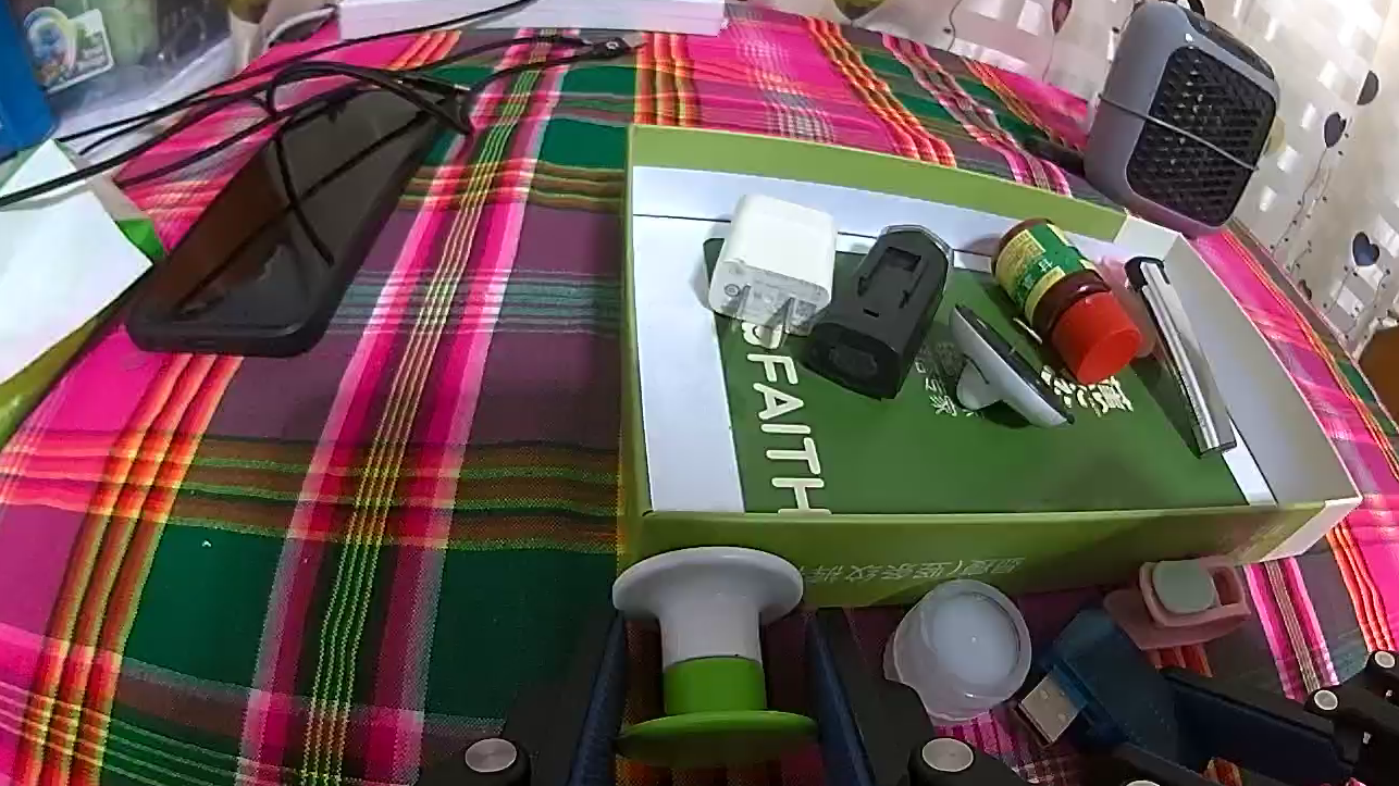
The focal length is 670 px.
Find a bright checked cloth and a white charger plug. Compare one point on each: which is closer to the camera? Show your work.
Bright checked cloth: at (219, 582), depth ≈ 11.6 cm
White charger plug: at (775, 263), depth ≈ 17.5 cm
Compare the depths: 11.6 < 17.5
Answer: bright checked cloth
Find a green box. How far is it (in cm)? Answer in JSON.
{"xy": [666, 302], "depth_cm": 18.8}
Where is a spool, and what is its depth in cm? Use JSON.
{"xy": [708, 597], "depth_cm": 10.8}
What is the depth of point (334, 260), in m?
0.172
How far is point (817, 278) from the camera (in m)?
0.175
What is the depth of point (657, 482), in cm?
14.8
